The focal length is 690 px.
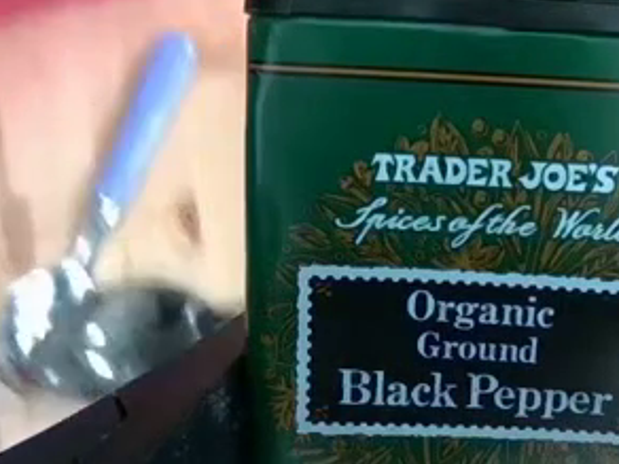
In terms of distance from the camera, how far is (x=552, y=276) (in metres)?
0.074

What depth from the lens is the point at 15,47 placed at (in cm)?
31.7

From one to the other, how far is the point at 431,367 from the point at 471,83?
0.105ft

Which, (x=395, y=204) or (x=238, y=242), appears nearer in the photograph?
(x=395, y=204)

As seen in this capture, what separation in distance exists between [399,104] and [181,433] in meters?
0.040

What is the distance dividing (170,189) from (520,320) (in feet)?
0.815

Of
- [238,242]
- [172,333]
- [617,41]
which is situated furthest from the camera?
[238,242]

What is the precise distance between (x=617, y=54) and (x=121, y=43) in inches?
11.38

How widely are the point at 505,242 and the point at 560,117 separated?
1.5 cm

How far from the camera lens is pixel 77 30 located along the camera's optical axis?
323mm

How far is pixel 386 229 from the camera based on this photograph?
2.95 inches

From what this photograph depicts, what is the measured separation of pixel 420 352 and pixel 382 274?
0.010m

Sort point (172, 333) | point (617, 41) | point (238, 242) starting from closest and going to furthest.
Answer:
point (617, 41) < point (172, 333) < point (238, 242)

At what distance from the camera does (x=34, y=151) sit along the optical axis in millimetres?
306

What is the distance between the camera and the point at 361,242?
0.075 meters

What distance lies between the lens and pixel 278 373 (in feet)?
0.262

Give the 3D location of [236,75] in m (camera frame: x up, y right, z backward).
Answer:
(0.073, -0.033, -0.327)

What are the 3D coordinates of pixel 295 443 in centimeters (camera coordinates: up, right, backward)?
(-2.5, -0.1, -8.2)

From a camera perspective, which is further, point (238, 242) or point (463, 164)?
point (238, 242)

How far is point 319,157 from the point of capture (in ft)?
0.242

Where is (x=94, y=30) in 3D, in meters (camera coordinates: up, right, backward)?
(0.090, -0.094, -0.324)

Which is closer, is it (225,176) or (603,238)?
(603,238)

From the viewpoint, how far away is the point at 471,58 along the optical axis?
70 mm
